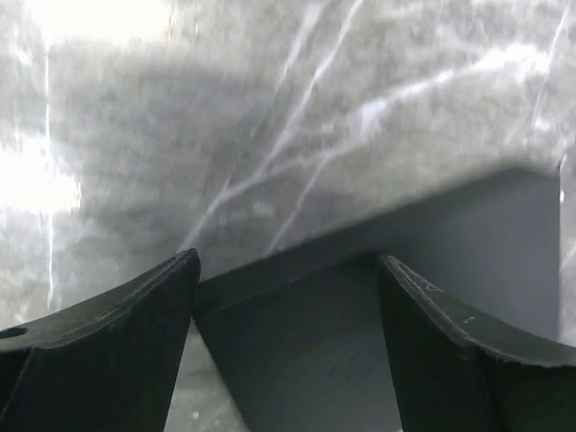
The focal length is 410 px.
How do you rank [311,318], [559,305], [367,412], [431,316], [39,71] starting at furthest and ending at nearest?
[559,305] > [367,412] > [311,318] > [39,71] > [431,316]

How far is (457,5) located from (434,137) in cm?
5.2

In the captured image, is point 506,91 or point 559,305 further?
point 559,305

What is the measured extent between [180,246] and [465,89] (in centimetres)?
13.3

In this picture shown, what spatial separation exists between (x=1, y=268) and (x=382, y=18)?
0.529 feet

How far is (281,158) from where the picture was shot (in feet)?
0.512

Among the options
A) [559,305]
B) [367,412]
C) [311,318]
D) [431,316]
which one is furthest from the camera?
[559,305]

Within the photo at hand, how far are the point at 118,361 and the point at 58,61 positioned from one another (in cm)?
9.4

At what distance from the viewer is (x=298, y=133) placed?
155 mm

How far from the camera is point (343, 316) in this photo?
168 millimetres

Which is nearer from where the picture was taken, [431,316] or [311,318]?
[431,316]

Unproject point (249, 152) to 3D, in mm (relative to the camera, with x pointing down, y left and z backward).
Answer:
(-24, 14, -152)

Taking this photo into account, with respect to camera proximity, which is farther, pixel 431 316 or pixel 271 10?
pixel 271 10

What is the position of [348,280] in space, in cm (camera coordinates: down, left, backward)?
(2.6, -2.4, -16.2)

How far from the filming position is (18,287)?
0.144 metres

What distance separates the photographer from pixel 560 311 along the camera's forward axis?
23.1 centimetres

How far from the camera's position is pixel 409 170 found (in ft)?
0.570

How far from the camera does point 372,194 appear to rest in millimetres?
172

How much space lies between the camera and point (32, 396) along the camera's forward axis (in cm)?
6.2

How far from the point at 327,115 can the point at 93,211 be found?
0.092m

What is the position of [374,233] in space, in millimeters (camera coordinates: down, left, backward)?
(7, -35, -166)

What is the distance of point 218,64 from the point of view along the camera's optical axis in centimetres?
13.9

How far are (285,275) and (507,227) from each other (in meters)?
0.104
